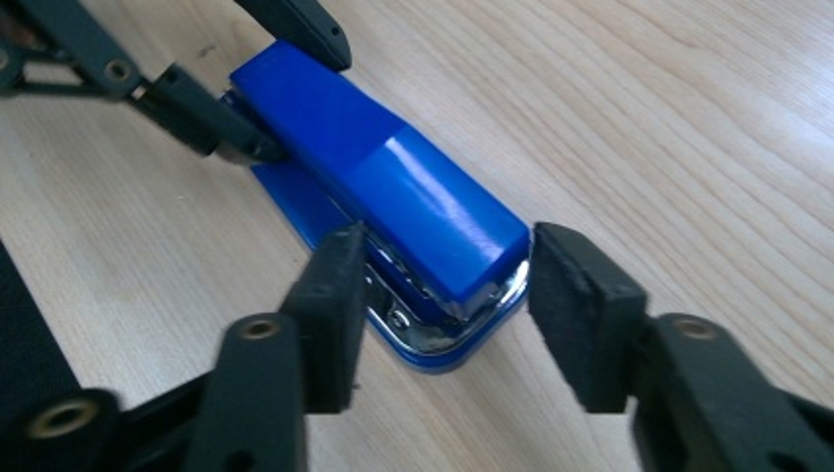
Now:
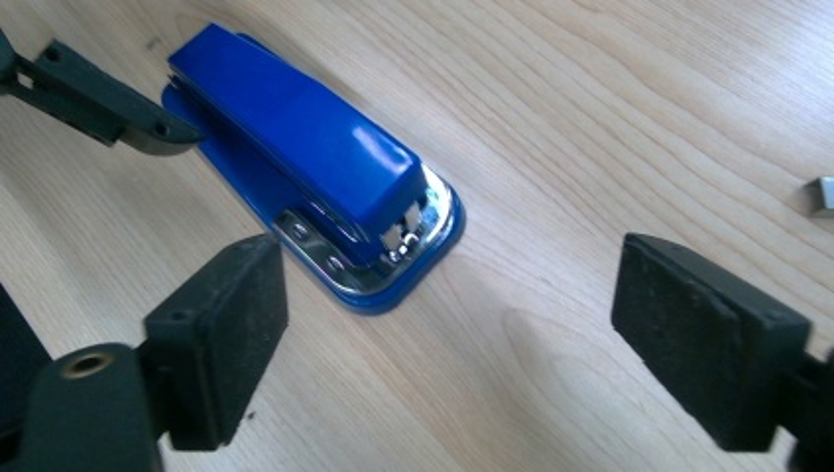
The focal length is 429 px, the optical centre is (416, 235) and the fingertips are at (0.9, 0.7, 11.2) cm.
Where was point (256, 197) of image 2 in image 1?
[311, 231]
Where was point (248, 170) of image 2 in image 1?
[306, 201]
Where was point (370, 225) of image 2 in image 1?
[465, 301]
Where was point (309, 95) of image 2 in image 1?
[397, 139]
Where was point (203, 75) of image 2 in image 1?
[272, 101]
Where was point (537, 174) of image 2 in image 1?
[621, 226]
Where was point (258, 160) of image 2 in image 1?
[321, 193]
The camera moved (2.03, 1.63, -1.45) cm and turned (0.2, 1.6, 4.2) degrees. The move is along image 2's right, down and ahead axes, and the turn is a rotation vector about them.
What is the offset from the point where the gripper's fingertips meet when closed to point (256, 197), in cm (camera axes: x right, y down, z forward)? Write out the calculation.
Same point in image 1: (311, 231)
Lens distortion: small
Without the rotation = (311, 231) rotated by (-0.2, -1.6, -4.2) degrees = (298, 241)
Parallax in y = 241 - 197 = 44 px
Pixels from centre = 241 - 235 = 6 px
Depth = (focal length · move down - pixels from centre · move ahead) / parallax = (429 · 1.63 - 6 · (-1.45)) / 44 = (699.27 - (-8.7)) / 44 = 707.97 / 44 = 16.1 cm
Right of the camera = (x - centre x) · depth / focal length = (256 - 416) · 16.1 / 429 = -6.0 cm
Down from the camera = (y - centre y) · depth / focal length = (197 - 235) · 16.1 / 429 = -1.4 cm
From the fingertips = (right, down, depth) - fingertips = (-6.0, -1.4, 16.1) - (0.9, 0.7, 11.2) = (-6.9, -2.1, 4.9) cm
Between the fingers? no
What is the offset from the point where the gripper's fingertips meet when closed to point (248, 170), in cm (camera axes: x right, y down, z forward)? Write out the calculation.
Same point in image 1: (306, 201)
Lens distortion: small
Without the rotation = (306, 201) rotated by (-0.2, -1.6, -4.2) degrees = (291, 211)
Parallax in x = 291 - 248 = 43 px
Pixels from centre = 291 - 416 = -125 px
Depth = (focal length · move right - pixels from centre · move ahead) / parallax = (429 · 2.03 - (-125) · (-1.45)) / 43 = (870.87 - 181.25) / 43 = 689.62 / 43 = 16.0 cm
Right of the camera = (x - centre x) · depth / focal length = (248 - 416) · 16.0 / 429 = -6.3 cm
Down from the camera = (y - centre y) · depth / focal length = (170 - 235) · 16.0 / 429 = -2.4 cm
From the fingertips = (right, down, depth) - fingertips = (-6.3, -2.4, 16.0) - (0.9, 0.7, 11.2) = (-7.2, -3.1, 4.8) cm
Between the fingers? no
